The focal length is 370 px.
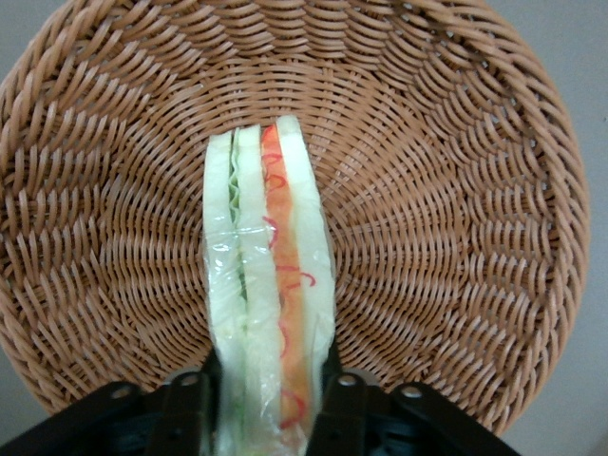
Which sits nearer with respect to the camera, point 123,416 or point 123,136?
point 123,416

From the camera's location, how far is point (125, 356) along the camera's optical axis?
225mm

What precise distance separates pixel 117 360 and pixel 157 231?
83 millimetres

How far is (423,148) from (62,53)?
0.178 metres

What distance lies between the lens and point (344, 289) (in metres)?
0.222

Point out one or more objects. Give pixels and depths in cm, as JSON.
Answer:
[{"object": "sandwich", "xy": [271, 275], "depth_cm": 14.1}]

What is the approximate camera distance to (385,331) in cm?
22.7

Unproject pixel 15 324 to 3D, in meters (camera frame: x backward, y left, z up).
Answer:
(-0.185, 0.147, -0.046)

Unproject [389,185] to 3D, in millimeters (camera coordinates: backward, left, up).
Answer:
(-206, -46, 26)

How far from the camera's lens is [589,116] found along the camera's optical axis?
21.2 cm

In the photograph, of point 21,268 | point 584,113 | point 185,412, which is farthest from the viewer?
point 584,113

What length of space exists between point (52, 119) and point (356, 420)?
7.19 inches

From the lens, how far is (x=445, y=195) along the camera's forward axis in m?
0.207

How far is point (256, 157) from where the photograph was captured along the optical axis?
0.160 metres

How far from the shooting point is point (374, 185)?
8.09 inches

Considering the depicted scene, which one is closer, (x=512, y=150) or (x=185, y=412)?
(x=185, y=412)

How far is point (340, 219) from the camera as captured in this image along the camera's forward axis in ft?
0.694

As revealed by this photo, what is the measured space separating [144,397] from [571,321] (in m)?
0.189
